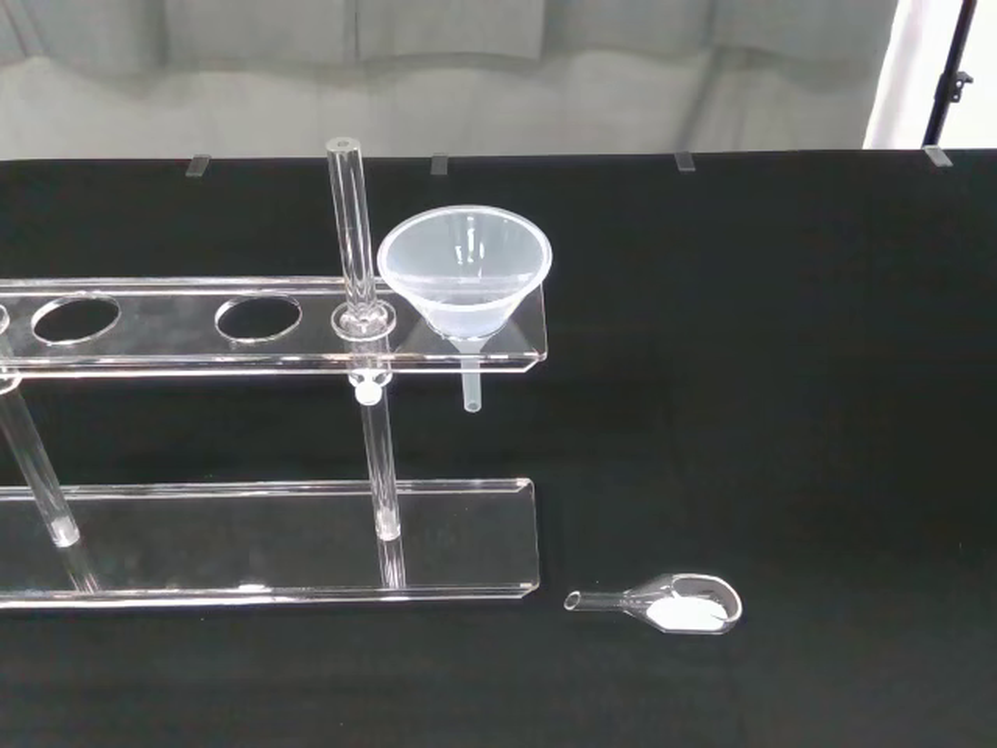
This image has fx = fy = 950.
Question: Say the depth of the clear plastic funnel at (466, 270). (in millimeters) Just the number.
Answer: 521

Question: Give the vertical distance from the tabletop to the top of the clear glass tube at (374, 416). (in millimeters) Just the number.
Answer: 122

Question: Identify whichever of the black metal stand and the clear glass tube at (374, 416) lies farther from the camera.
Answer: black metal stand

